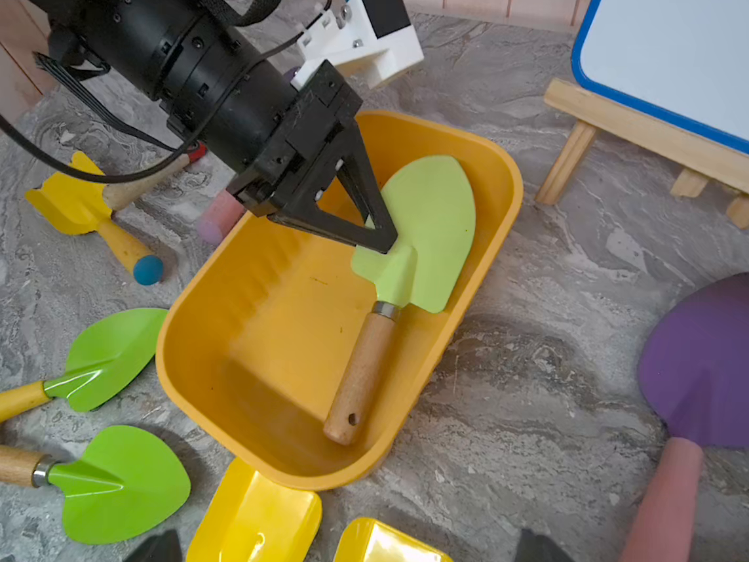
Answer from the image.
Prompt: Of two statements, 'the yellow blade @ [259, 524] is left of the centre' and 'the yellow blade is right of the centre', which is false, the second or the first?
Response: the second

Prompt: To approach the yellow blade from its side facing toward the gripper, should you come in from the left or right, in the camera's view?
Response: right

Prompt: If I rotate the picture 90 degrees clockwise, is the gripper below or above the purple shovel?
Response: above

Prompt: To find the purple shovel in a copy of this photo flipped top-to-bottom, should you look on the right or left?
Response: right

